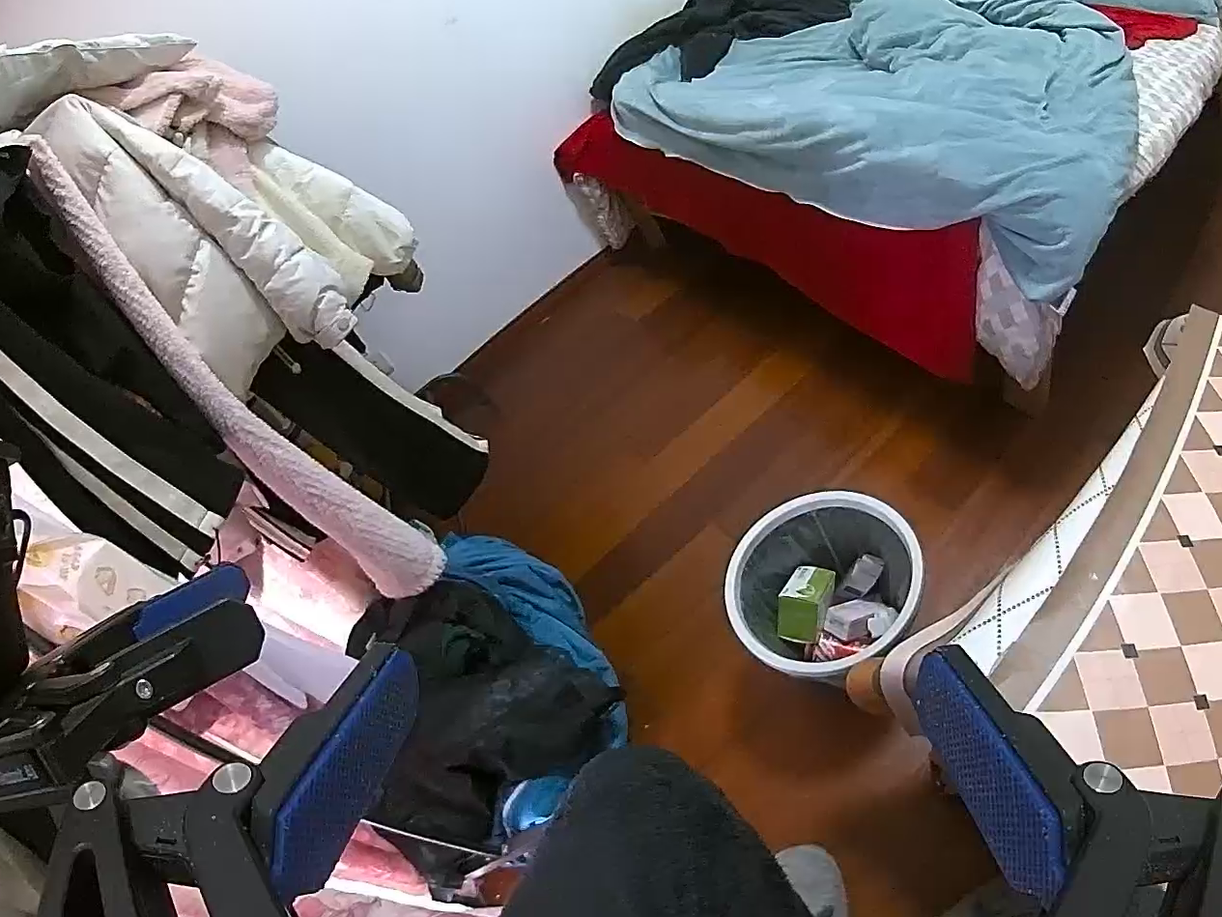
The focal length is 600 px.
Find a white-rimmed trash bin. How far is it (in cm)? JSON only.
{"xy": [824, 530], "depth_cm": 80.7}
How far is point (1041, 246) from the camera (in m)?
0.635
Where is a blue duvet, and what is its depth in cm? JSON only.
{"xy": [969, 94], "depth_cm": 72.5}
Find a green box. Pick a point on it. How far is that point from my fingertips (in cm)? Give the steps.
Where the fingertips would meet: pixel (672, 642), depth ≈ 12.9 cm
Green box: pixel (808, 590), depth ≈ 79.8 cm
Ahead = object depth − fingertip depth = 79.8 − 12.9 = 66.9 cm
Right of the fingertips ≈ 19.2 cm
Down from the fingertips ≈ 11.9 cm
Total distance = √(ahead² + right² + down²) = √(66.9² + 19.2² + 11.9²) = 70.6 cm
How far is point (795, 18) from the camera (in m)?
1.391
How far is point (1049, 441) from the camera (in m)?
0.943
